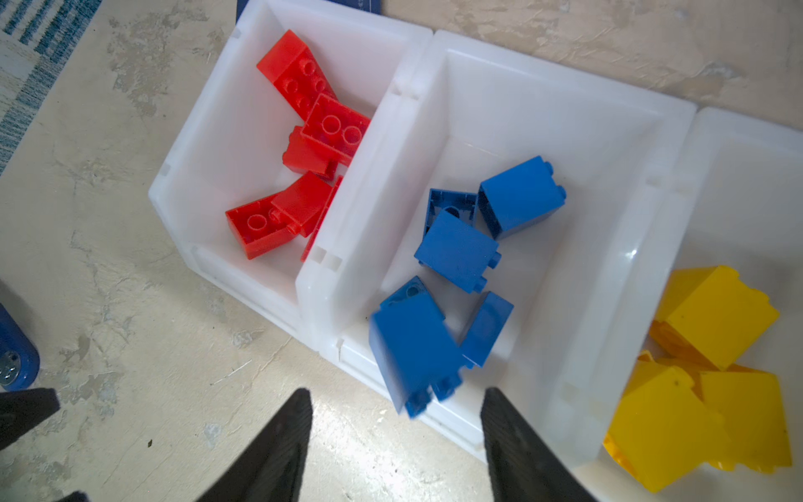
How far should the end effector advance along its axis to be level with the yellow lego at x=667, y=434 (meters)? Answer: 0.012 m
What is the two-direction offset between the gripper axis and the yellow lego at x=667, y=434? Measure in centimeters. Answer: 11.8 cm right / 3.6 cm down
